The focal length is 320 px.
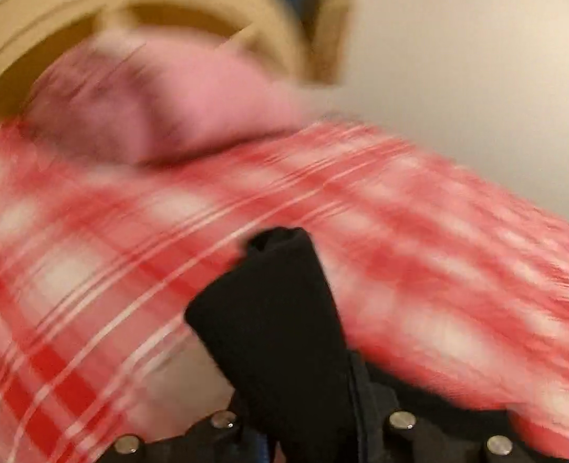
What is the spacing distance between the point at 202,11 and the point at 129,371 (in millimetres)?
1031

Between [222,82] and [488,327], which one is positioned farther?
[222,82]

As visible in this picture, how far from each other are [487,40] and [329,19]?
86.3 centimetres

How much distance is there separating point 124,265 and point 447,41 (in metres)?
1.824

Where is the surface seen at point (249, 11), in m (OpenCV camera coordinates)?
(-0.146, -0.812, 0.980)

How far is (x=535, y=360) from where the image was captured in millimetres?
247

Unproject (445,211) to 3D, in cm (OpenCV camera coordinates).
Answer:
(30.1, -4.6, 55.4)

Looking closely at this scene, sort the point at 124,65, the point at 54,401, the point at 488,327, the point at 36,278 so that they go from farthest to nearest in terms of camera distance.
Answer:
the point at 124,65, the point at 488,327, the point at 36,278, the point at 54,401

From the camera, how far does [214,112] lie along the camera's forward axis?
434 mm

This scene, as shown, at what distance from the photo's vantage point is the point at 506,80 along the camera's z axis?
4.386 ft

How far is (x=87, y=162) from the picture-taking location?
41.7 cm

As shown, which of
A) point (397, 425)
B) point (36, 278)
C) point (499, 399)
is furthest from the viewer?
point (36, 278)

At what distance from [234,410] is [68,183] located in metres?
0.405

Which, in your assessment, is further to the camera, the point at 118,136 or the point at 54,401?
the point at 118,136

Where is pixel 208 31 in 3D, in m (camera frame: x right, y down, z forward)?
(-0.258, -0.657, 0.886)

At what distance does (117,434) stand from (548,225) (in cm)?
119.1

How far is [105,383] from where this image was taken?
0.541 feet

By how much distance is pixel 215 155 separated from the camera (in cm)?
52.1

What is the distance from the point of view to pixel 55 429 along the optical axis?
5.19 inches

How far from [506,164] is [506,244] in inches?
54.32

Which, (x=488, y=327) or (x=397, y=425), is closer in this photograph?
(x=397, y=425)

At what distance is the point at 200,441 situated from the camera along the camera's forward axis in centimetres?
6.3

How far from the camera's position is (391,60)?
1492 mm
